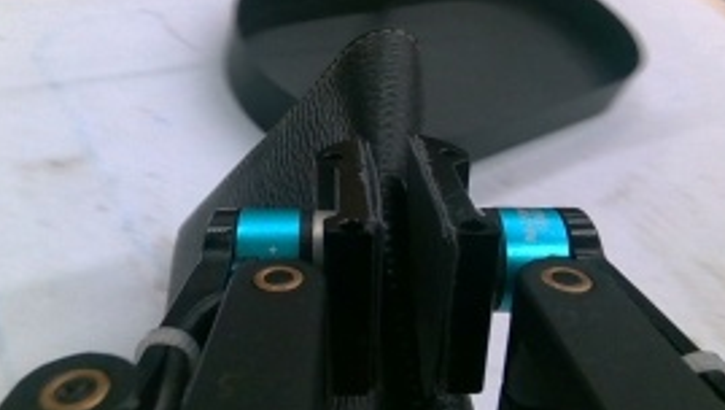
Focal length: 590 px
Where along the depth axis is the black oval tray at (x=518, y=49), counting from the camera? 0.412 m, roughly.
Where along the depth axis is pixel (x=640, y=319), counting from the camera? 0.068 m, roughly.
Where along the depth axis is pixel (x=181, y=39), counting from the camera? 0.309 m, roughly.
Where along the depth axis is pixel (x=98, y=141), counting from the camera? 0.247 m, roughly.
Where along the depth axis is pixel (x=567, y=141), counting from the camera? 0.355 m, roughly.
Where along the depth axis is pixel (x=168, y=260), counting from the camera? 0.220 m, roughly.
